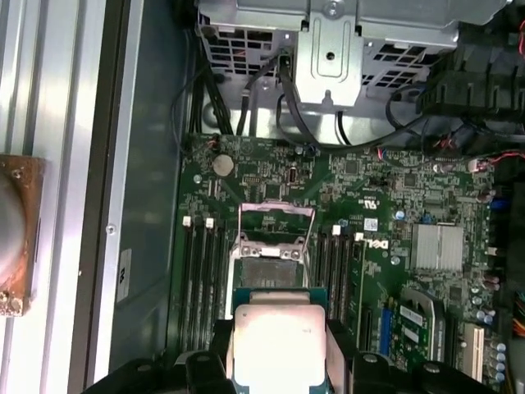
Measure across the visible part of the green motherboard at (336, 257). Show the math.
Physical size ≈ 29.9 cm
Edges: (174, 242), (485, 271)
Size in the image = sqrt((485 - 174)^2 + (271 - 242)^2) = 312 px
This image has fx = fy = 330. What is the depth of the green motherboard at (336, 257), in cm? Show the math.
Distance from the camera = focal length * physical size / size in the image = 330 * 29.9 / 312 = 31.6 cm
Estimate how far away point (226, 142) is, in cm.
31.2
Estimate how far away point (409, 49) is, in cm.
24.8
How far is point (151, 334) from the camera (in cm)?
26.8
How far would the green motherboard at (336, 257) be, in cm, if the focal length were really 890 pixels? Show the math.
Distance from the camera = focal length * physical size / size in the image = 890 * 29.9 / 312 = 85.3 cm
